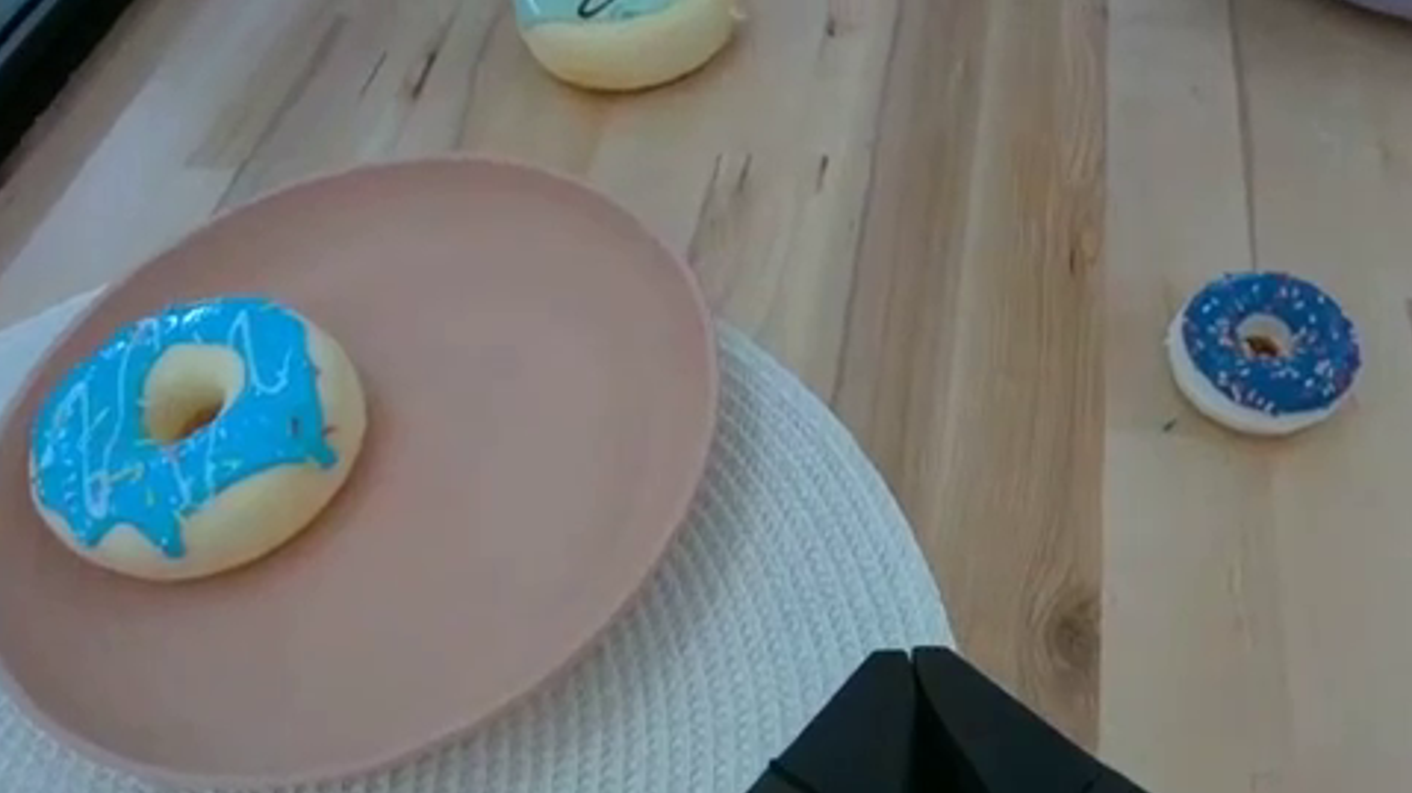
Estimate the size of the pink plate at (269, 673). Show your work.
True size ~ 19.1 cm
Edges: (7, 683), (680, 263)
Apparent size = sqrt((680 - 7)**2 + (683 - 263)**2) = 793 px
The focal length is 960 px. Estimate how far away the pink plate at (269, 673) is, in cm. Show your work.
Depth = focal length * true size / apparent size = 960 * 19.1 / 793 = 23.1 cm
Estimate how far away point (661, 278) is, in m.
0.27
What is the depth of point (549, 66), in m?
0.34
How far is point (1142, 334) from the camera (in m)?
0.28
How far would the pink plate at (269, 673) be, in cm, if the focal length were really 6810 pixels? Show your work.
Depth = focal length * true size / apparent size = 6810 * 19.1 / 793 = 164.0 cm
